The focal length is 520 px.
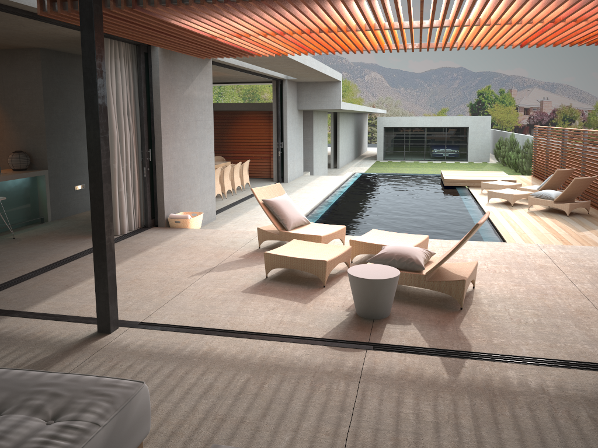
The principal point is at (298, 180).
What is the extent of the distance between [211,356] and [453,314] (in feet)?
7.27

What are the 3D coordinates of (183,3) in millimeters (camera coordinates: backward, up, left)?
(-4650, 1601, 1039)

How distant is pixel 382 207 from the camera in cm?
1198

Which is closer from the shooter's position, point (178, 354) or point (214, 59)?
point (178, 354)

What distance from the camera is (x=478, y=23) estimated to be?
587 cm

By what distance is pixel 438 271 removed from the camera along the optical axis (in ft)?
17.2

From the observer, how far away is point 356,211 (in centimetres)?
1149

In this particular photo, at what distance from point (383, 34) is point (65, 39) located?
483cm

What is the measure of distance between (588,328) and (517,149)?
22.3 meters

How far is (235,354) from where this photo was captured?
3.87m

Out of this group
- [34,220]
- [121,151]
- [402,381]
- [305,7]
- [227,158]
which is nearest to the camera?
[402,381]

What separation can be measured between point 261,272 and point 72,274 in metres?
2.19

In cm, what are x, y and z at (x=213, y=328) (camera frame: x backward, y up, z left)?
(-441, -126, 73)

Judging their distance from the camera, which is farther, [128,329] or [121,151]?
[121,151]

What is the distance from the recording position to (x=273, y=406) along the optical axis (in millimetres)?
3168

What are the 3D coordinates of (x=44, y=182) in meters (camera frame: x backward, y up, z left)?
(-8.82, -0.04, 4.34)

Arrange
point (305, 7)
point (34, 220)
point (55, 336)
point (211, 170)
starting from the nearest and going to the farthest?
point (55, 336)
point (305, 7)
point (34, 220)
point (211, 170)

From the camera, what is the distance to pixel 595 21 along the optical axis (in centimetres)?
572

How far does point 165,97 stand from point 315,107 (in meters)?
9.51

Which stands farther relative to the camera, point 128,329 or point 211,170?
point 211,170

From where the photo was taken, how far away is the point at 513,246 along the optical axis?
7099 millimetres

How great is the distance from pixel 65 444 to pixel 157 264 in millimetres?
4245

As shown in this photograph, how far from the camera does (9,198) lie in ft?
27.0
